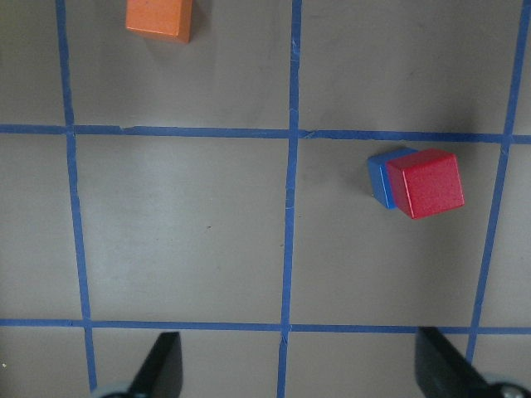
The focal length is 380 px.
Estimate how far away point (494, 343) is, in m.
0.491
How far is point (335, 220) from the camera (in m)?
0.450
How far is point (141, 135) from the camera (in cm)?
42.5
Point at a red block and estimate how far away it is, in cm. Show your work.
Position in the image: (425, 180)
Edge pixels: (393, 191), (459, 174)
Span in the image = √((459 - 393)² + (191 - 174)²) = 68 px
Actual span ≈ 6.0 cm
Distance = focal length × actual span / span in the image = 380 × 6.0 / 68 = 33.5 cm
